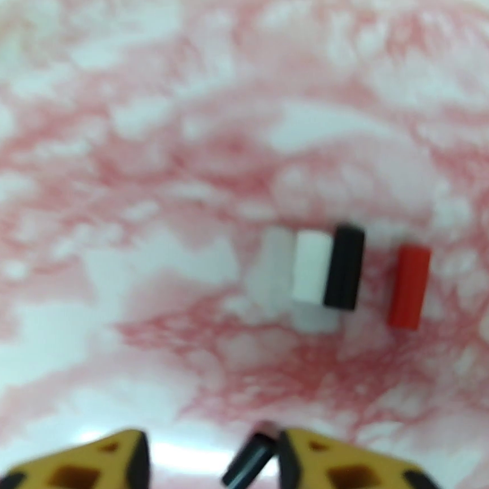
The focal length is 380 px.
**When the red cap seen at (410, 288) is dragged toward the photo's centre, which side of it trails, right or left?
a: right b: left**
a: right

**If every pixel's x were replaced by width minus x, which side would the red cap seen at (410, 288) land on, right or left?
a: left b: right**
a: left

